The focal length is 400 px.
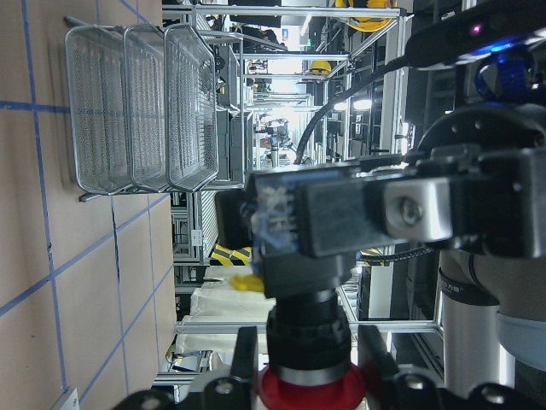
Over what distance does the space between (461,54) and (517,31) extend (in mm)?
24

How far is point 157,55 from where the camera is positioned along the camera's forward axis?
74.8cm

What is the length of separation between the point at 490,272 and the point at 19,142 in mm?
538

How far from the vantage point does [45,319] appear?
0.560m

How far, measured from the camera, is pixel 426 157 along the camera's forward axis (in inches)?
7.48

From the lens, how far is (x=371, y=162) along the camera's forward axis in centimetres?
17.8

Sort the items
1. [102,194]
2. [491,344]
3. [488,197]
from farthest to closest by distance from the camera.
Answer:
[102,194] > [491,344] > [488,197]

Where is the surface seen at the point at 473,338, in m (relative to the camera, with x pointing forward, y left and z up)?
(0.396, -0.198, -0.132)

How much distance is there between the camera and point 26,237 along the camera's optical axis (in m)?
0.512

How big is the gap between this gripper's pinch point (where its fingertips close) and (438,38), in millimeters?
159

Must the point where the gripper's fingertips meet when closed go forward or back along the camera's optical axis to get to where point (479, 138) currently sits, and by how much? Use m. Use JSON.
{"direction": "forward", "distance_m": 0.028}

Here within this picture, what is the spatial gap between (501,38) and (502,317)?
19.0cm

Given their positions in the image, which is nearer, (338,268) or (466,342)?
(338,268)

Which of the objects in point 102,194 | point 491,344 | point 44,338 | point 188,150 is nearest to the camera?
point 491,344

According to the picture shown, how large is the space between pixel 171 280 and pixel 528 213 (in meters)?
1.286

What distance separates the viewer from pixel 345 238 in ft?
0.371

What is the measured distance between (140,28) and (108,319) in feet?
1.774

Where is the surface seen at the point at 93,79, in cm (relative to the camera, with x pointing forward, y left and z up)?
(67.7, 31.1, 21.8)

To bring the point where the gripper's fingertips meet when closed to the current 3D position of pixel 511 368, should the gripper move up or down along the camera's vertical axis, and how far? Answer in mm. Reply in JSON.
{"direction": "down", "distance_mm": 107}

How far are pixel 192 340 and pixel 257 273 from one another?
5.324ft

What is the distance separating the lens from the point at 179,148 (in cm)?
69.0

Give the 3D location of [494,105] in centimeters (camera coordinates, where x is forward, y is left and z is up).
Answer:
(18.5, -10.3, 4.7)

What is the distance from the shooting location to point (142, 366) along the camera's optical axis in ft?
3.308

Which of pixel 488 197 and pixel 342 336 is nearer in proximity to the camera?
pixel 488 197

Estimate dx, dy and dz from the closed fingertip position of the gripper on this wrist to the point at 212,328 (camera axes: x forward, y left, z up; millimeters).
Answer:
(1329, 251, -401)

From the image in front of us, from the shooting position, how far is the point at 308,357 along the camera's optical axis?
0.438 ft

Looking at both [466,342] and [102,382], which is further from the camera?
[102,382]
